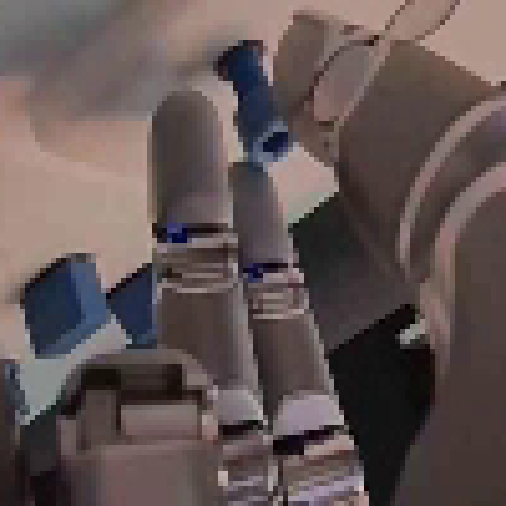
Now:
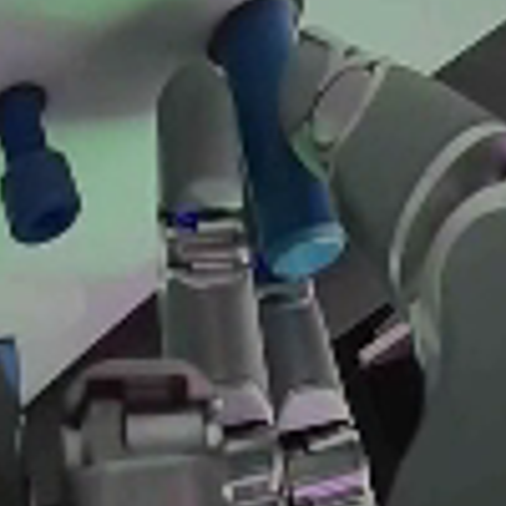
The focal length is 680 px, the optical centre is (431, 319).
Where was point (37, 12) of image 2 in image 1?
out of view
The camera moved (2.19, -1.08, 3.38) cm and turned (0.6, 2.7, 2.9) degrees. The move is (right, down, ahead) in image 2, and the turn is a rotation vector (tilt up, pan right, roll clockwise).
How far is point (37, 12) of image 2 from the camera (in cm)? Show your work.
Match in image 1: out of view, so can't triangulate
Estimated depth ≈ 9.2 cm
